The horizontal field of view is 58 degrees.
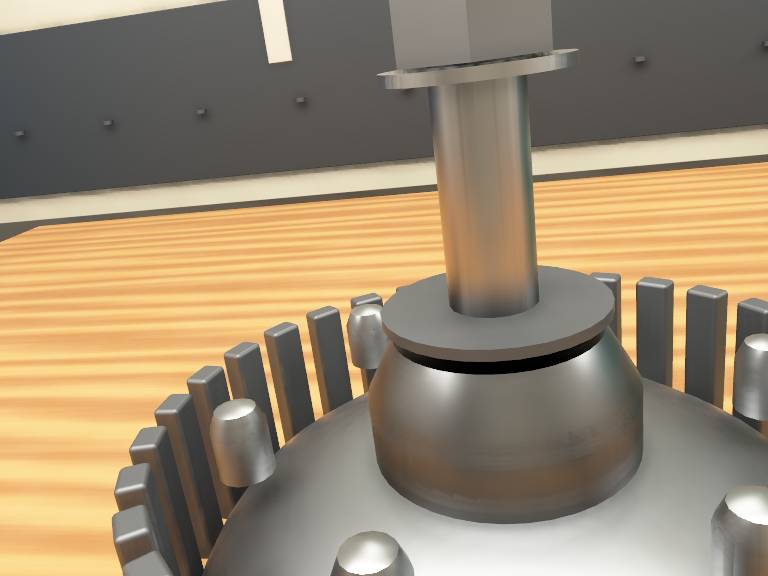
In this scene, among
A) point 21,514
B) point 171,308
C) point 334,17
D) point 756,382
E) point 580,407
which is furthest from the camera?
point 334,17

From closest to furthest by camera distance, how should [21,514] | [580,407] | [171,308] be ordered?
[580,407], [21,514], [171,308]

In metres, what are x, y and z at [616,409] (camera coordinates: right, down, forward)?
(0.075, 0.039, 0.221)

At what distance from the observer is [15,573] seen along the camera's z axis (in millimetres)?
388

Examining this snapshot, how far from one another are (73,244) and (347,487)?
1.08 meters

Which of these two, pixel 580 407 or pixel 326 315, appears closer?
pixel 580 407

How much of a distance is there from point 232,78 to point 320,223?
0.51 m

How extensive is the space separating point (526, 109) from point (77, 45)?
4.897ft

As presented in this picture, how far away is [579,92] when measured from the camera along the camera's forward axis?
131.9cm

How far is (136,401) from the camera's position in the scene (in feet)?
1.89

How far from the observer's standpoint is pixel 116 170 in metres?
1.54

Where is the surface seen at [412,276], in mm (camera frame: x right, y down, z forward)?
(33, -13, 796)

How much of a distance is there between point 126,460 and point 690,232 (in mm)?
668

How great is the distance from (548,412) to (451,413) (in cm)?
3.0

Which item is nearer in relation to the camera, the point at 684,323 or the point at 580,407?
the point at 580,407

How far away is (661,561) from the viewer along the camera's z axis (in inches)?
8.02

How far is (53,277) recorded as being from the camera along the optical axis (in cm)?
99.6

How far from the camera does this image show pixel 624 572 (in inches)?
7.91

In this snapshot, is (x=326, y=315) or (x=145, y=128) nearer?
(x=326, y=315)

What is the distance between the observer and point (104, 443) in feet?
1.69

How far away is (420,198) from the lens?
1190 millimetres

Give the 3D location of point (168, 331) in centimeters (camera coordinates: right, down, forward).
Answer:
(-22.7, 4.6, 72.6)

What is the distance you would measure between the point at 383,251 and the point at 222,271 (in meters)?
0.22
